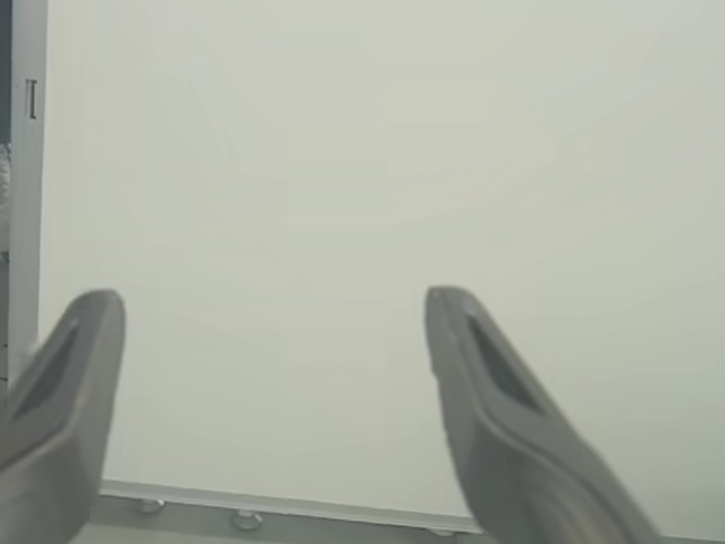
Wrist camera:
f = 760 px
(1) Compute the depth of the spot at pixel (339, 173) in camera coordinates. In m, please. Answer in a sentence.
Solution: The distance from the camera to the spot at pixel (339, 173) is 0.708 meters.
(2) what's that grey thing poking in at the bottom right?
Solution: it's one of the gripper's fingers.
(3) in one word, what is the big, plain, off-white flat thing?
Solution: panel
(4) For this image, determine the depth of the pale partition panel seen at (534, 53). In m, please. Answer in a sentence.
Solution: The photo places the pale partition panel seen at (534, 53) at a depth of 0.684 meters.
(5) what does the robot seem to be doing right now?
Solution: it seems to be holding its open, empty gripper in front of a plain pale surface, but the exact task isn't clear.
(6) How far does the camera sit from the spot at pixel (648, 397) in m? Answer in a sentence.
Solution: The depth of the spot at pixel (648, 397) is 0.842 meters.
